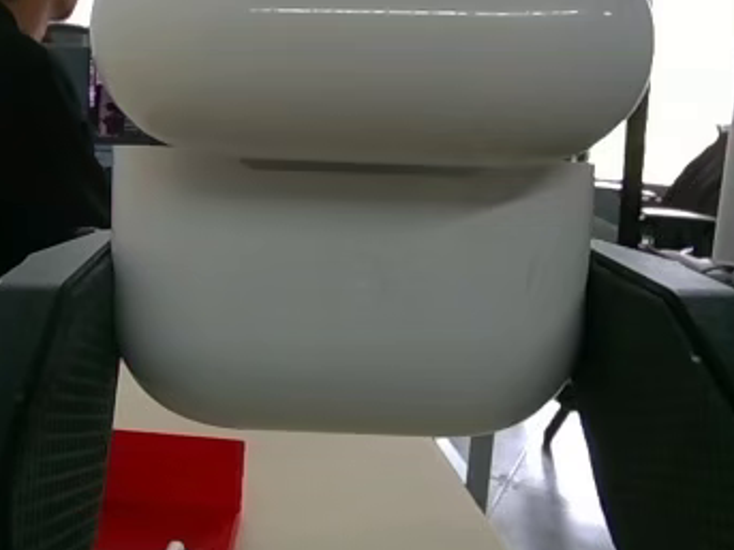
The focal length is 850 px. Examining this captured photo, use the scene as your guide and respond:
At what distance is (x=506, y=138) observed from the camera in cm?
7.8

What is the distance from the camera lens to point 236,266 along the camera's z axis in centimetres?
8.5

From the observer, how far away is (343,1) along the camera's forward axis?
72mm

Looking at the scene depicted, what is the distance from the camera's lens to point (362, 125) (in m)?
0.08

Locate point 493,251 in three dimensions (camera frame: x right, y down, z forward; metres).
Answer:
(0.012, -0.002, 0.085)

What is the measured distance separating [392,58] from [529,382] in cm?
3.6

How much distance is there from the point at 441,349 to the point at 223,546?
28.8 centimetres

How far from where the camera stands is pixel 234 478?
375 mm

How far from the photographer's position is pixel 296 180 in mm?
84

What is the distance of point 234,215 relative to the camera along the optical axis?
8.4 cm

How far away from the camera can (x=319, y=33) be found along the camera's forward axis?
0.237ft

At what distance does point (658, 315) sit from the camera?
79 millimetres

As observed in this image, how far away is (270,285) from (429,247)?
0.02 metres

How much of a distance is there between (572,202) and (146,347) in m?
0.05

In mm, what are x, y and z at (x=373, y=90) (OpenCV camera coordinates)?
(0, -16, 74)

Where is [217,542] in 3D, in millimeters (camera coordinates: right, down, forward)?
(-62, 110, 352)

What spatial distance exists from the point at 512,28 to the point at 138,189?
0.133 feet
